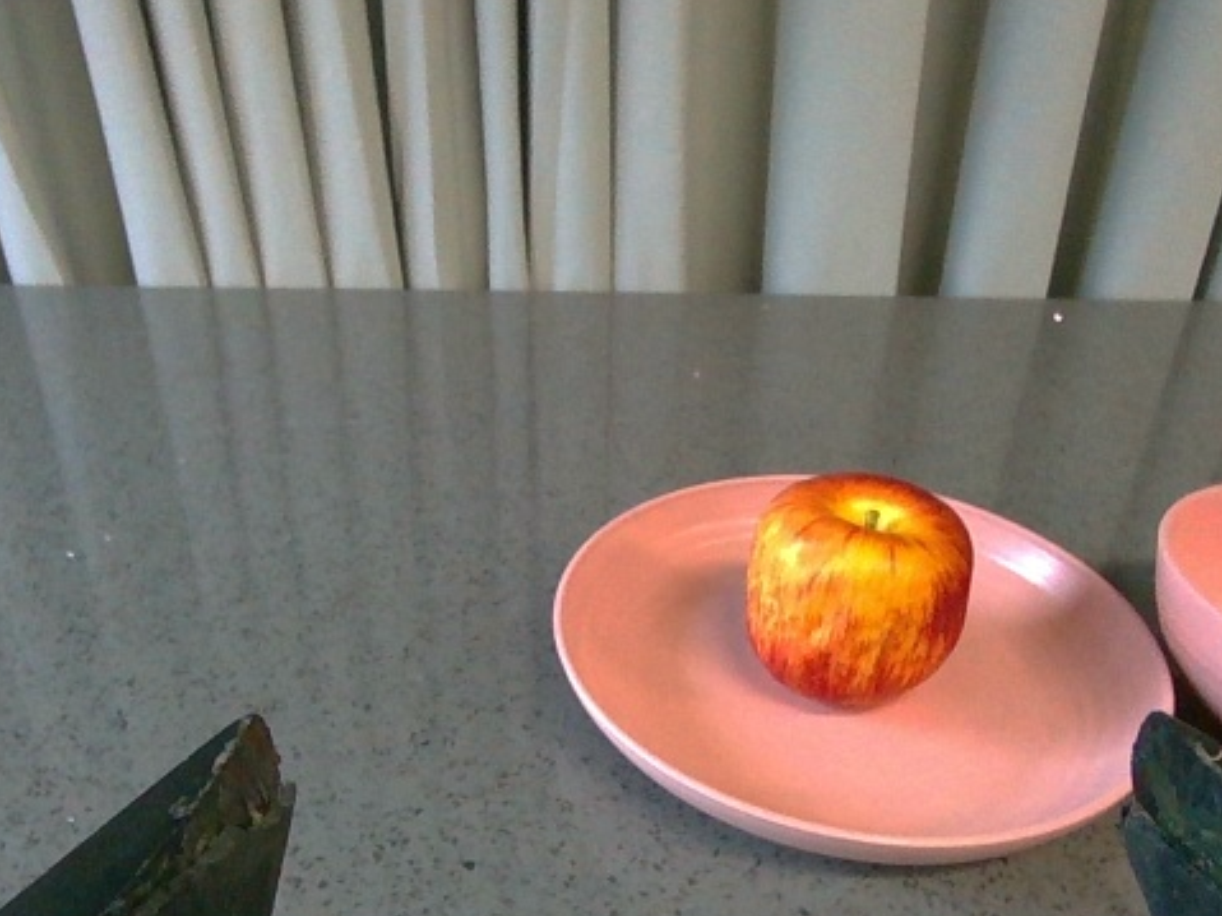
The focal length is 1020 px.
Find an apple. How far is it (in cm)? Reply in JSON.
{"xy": [861, 557], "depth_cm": 29.3}
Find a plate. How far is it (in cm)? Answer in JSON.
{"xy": [1001, 753], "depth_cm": 30.8}
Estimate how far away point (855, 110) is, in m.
0.658
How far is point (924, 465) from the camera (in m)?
0.496
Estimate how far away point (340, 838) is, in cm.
28.3
